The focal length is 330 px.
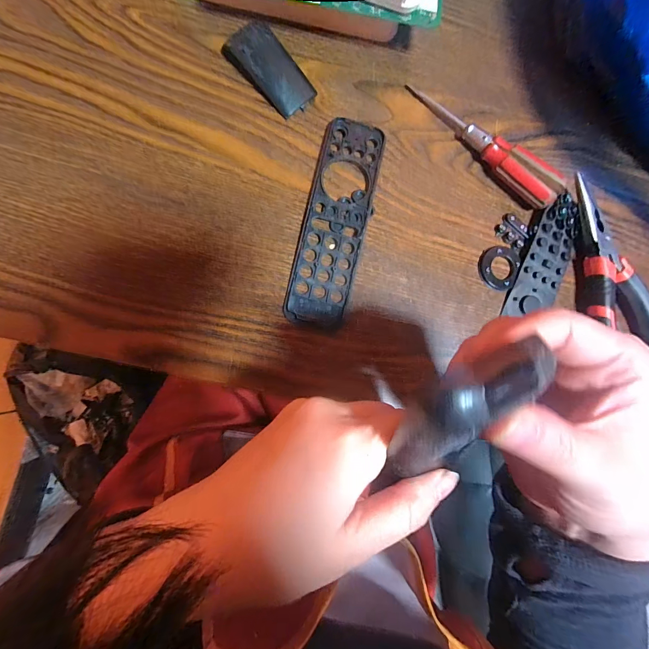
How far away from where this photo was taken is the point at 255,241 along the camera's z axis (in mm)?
230

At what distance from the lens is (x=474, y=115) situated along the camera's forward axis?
25.7 centimetres

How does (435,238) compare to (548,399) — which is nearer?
(548,399)

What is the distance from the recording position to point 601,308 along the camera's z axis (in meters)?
0.241

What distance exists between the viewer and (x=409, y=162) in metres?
0.249

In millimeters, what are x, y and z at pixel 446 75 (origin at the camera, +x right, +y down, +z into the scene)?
(97, -199, 257)

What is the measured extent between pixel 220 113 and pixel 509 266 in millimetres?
244

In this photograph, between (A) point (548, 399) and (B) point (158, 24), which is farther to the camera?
(B) point (158, 24)

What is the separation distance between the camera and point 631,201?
0.270 metres

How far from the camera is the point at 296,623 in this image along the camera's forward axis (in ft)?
0.573

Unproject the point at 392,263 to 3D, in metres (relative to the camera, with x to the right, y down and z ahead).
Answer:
(0.050, -0.046, 0.242)

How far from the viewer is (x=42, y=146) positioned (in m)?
0.211

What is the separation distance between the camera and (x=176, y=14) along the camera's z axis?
23.1 centimetres

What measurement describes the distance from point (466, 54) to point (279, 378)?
29.6cm

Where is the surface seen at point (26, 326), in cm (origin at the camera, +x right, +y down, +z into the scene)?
(-18.5, 0.1, 20.4)

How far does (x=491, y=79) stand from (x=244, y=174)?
216mm

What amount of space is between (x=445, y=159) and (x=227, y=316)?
0.206 meters

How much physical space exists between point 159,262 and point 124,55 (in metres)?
0.147

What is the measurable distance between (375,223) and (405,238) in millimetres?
25

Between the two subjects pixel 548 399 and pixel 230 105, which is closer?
pixel 548 399

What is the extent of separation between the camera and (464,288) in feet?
0.811
